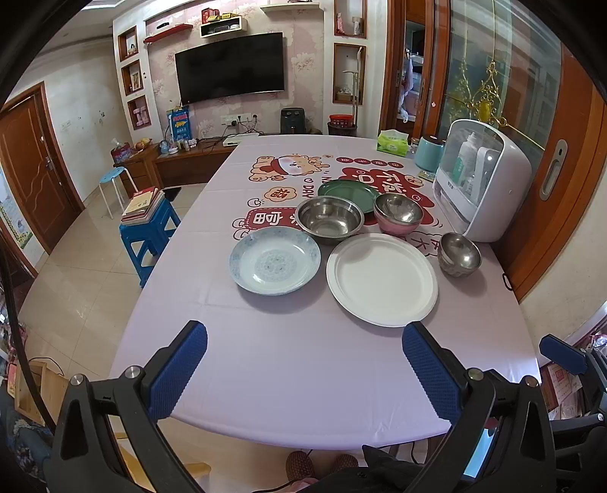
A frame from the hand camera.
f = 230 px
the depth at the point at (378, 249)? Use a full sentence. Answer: The point at (378, 249) is at a depth of 0.50 metres.
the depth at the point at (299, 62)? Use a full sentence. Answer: The point at (299, 62) is at a depth of 1.60 metres.
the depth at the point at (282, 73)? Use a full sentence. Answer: The point at (282, 73) is at a depth of 1.65 metres.
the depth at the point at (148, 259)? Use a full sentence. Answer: The point at (148, 259) is at a depth of 1.43 metres.
